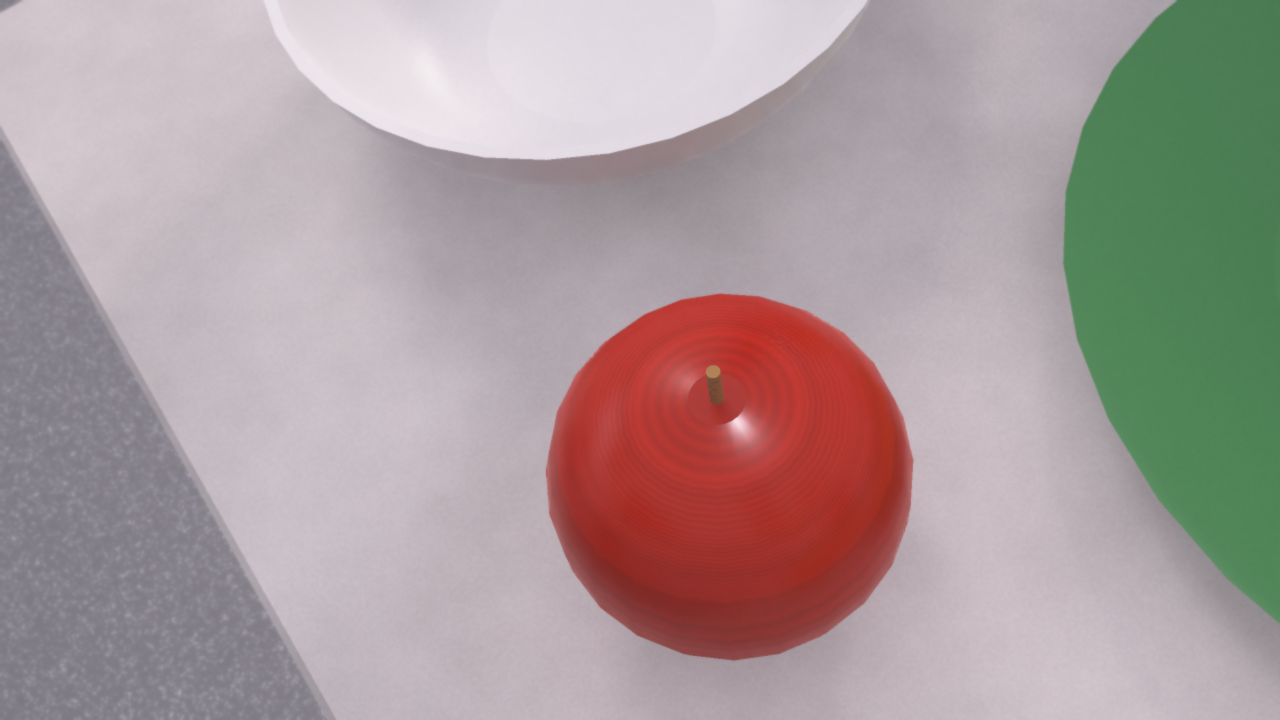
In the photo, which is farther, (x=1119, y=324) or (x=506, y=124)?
(x=506, y=124)

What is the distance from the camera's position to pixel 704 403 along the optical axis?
0.754 feet

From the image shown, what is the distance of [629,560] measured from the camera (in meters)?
0.232

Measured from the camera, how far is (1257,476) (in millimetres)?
268

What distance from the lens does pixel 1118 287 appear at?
0.955 ft

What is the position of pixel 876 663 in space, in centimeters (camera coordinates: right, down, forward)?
(4.9, 6.3, 27.1)

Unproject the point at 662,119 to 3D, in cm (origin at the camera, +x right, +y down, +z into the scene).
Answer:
(0.6, -6.3, 34.1)

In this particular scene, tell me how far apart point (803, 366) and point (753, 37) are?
145 millimetres

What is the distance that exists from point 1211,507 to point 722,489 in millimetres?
110

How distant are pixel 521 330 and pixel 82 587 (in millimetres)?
800

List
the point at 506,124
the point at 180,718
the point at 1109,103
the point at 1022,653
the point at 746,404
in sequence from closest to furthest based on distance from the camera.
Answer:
the point at 746,404, the point at 1022,653, the point at 1109,103, the point at 506,124, the point at 180,718

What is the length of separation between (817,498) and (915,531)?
66mm

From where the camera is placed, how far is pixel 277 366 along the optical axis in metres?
0.324

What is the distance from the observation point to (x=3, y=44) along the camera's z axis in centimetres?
39.1

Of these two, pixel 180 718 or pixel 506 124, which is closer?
pixel 506 124

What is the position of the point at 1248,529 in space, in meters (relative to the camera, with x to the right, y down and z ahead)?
(0.123, 0.034, 0.261)

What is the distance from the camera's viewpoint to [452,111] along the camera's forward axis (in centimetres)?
34.5

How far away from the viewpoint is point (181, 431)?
1.043 ft

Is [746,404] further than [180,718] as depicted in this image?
No

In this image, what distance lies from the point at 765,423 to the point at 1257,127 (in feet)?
0.550

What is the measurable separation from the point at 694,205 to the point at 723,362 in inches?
4.19

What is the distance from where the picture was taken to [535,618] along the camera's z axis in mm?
284

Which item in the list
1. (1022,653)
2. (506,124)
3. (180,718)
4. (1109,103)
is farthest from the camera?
(180,718)
